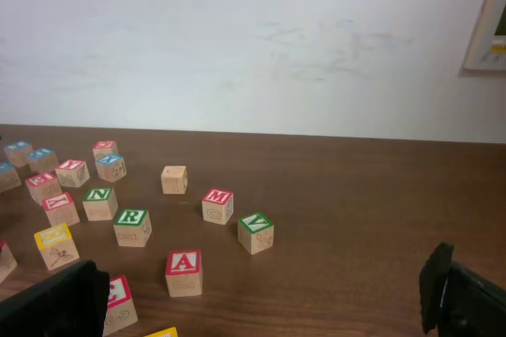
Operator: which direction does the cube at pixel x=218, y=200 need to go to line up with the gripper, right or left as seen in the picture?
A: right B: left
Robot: A
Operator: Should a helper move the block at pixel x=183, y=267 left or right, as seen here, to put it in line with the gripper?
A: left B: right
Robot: B
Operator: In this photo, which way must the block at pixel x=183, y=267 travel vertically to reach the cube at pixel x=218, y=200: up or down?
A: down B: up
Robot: B
